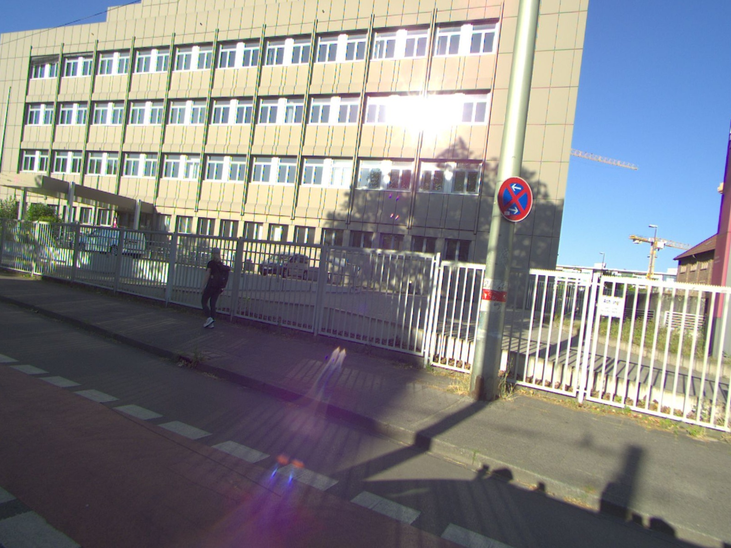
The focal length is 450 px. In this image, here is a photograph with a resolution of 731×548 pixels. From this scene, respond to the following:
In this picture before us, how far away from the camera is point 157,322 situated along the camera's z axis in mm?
9881

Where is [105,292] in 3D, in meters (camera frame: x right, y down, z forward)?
(-7.83, 0.54, 13.44)

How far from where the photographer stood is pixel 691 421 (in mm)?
6013

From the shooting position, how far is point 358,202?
33592mm

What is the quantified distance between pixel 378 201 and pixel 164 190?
20.1 m

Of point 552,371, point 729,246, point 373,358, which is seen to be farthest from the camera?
point 729,246

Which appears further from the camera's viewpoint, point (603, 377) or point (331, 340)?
point (331, 340)

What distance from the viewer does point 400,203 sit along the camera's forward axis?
107 ft

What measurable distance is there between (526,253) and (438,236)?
5.82 metres

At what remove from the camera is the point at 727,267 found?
11.1 metres

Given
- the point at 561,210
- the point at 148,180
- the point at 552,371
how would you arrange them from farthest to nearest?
the point at 148,180, the point at 561,210, the point at 552,371

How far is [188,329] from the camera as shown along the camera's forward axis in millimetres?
9333

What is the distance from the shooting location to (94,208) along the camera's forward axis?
1567 inches

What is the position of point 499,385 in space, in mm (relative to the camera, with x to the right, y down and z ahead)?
(1953, 1568, 6558)

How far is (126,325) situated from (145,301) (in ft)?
11.3

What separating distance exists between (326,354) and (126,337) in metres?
3.65

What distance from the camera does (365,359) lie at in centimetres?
828

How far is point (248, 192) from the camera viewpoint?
3686cm

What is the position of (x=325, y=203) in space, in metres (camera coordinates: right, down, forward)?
(-3.09, -5.14, 34.48)

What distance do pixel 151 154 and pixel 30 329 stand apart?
36.9 meters

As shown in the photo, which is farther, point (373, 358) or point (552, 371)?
point (373, 358)

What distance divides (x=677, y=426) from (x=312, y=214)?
3047 centimetres

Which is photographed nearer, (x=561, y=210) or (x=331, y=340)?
(x=331, y=340)
